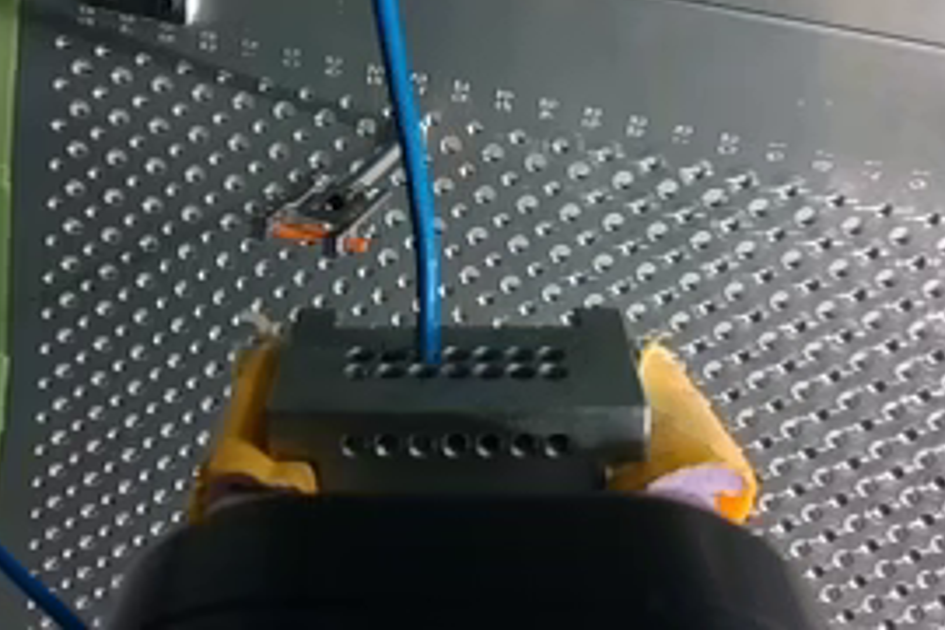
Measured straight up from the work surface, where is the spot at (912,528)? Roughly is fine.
Approx. 0 centimetres
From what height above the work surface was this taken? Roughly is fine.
Approx. 47 centimetres
